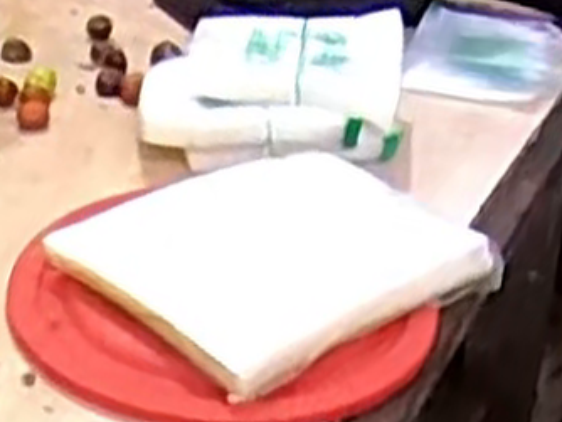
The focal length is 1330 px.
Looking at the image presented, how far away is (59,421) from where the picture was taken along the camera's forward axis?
636 mm

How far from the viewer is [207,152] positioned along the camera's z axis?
84.9 cm

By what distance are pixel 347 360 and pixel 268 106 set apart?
0.241 meters

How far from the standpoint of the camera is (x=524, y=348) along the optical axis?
1213 mm

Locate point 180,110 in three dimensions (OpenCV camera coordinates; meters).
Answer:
(-0.065, -0.065, 0.859)

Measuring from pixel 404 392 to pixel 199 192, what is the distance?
0.197 m

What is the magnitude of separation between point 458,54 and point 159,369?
1.613 ft

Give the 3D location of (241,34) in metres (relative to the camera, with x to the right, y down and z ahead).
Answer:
(-0.028, -0.125, 0.938)

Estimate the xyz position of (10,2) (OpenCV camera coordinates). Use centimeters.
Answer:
(-22.8, -17.6, 111.1)

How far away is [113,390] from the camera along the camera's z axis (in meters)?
0.653

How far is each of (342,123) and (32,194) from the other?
0.203 meters

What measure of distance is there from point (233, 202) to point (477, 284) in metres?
0.156

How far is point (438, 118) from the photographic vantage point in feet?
3.251

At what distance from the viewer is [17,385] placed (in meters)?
0.661

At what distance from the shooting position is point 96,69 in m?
1.016

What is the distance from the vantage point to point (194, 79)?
0.895 meters

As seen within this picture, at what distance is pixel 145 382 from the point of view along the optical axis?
659mm

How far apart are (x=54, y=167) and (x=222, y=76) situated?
0.130 metres
